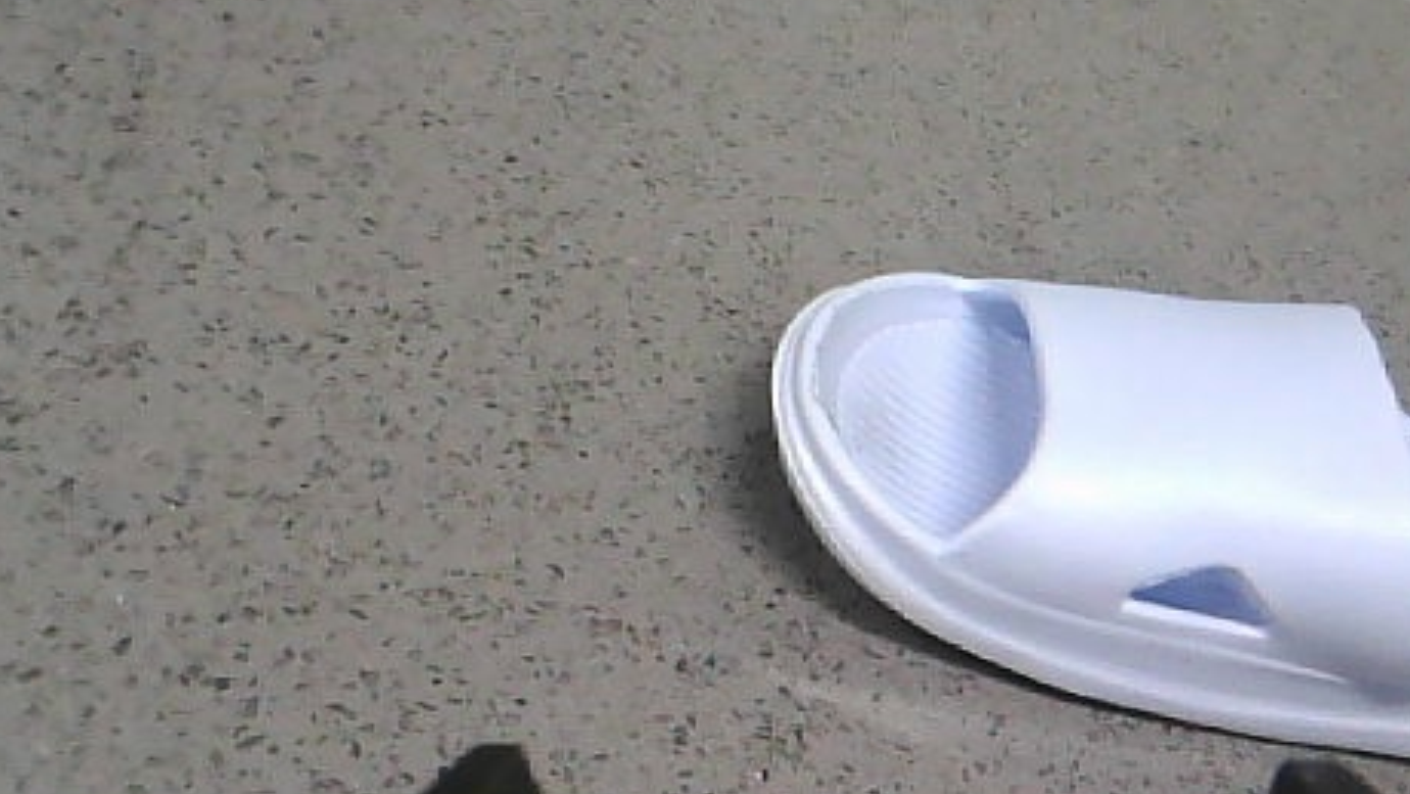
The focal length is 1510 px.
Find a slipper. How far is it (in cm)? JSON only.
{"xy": [1163, 504], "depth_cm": 28.2}
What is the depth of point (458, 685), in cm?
25.2
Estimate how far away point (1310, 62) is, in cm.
53.6
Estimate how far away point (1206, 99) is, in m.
0.49
